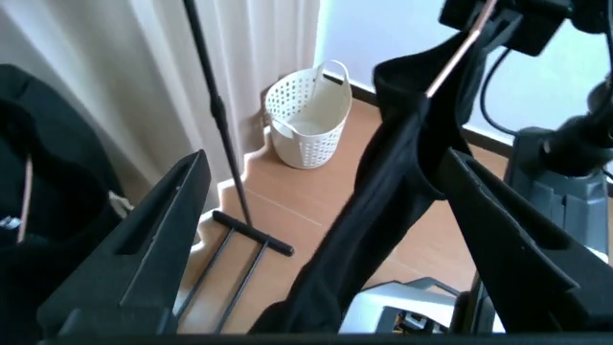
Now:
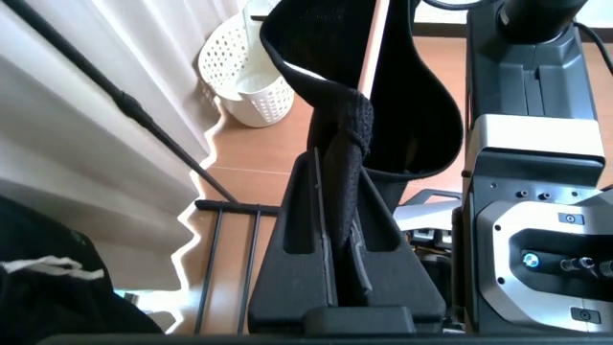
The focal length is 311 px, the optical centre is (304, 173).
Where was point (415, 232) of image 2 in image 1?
[407, 315]
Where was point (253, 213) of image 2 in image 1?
[261, 241]
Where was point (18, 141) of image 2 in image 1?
[122, 105]
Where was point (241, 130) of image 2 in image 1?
[277, 164]
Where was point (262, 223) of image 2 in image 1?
[266, 255]
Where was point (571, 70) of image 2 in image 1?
[593, 207]
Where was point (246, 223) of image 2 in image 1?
[251, 249]
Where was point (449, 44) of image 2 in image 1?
[486, 156]
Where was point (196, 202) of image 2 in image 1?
[214, 212]
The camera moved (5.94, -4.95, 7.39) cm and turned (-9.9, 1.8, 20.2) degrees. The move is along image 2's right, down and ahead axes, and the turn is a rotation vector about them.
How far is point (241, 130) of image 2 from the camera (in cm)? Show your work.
Match in image 1: (277, 164)
Lens distortion: small
With the camera's turn undone = (277, 164) rotated by (9.9, -1.8, -20.2) degrees = (256, 122)
Disparity in x = 256 - 241 = 15 px
Pixels from centre = 256 - 304 = -48 px
Depth = (focal length × move right - pixels from centre × move ahead) / disparity = (311 × 5.94 - (-48) × 7.39) / 15 = (1847.34 - (-354.72)) / 15 = 2202.06 / 15 = 146.8 cm
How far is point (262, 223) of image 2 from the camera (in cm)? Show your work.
Match in image 1: (266, 255)
Lens distortion: small
With the camera's turn undone = (266, 255) rotated by (9.9, -1.8, -20.2) degrees = (278, 210)
Disparity in x = 278 - 262 = 16 px
Pixels from centre = 278 - 304 = -26 px
Depth = (focal length × move right - pixels from centre × move ahead) / disparity = (311 × 5.94 - (-26) × 7.39) / 16 = (1847.34 - (-192.14)) / 16 = 2039.48 / 16 = 127.5 cm
